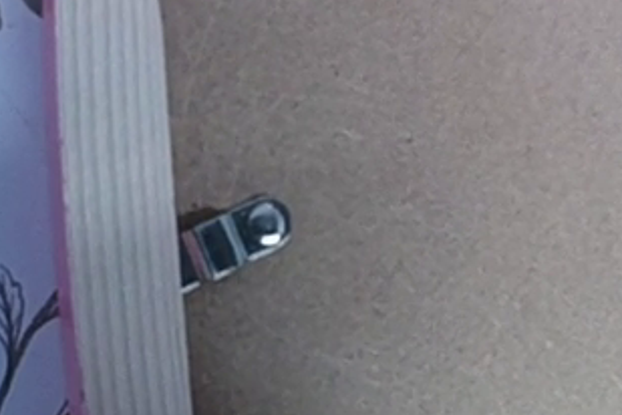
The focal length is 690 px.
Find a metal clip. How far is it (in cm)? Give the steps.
Position in the image: (242, 234)
Edges: (181, 261), (286, 209)
Apparent size = sqrt((286 - 181)^2 + (261 - 209)^2) = 117 px
Actual size ≈ 1.9 cm
Depth = focal length * actual size / apparent size = 690 * 1.9 / 117 = 11.2 cm
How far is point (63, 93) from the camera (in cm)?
9.2
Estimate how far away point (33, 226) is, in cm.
10.0
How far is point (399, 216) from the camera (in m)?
0.113
